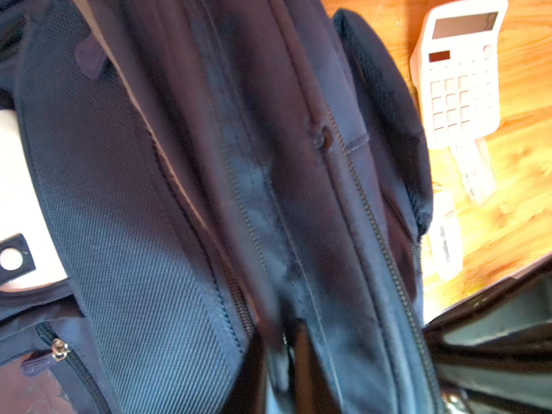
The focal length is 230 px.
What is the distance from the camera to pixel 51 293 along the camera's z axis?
0.573 feet

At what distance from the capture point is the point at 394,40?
27.4cm

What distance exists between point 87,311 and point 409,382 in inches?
6.55

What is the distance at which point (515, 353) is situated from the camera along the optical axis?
0.07 meters

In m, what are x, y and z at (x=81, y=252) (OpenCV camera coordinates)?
(-0.112, 0.024, 0.136)

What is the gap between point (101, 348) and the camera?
0.14m

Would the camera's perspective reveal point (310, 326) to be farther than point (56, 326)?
No

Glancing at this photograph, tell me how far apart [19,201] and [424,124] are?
0.39 meters

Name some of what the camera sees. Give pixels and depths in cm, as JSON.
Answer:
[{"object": "pink calculator", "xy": [459, 79], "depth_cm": 27.6}]

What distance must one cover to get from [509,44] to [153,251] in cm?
50.8

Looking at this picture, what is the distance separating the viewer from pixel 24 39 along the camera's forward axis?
0.14 m

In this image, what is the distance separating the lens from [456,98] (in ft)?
0.92

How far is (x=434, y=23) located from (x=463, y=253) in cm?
32.5

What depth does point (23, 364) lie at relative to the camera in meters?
0.19

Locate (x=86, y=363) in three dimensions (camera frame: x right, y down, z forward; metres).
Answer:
(-0.150, 0.116, 0.190)

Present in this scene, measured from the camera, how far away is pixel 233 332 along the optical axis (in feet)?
0.36

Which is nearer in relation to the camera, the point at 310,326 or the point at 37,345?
the point at 310,326

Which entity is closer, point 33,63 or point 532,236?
point 33,63
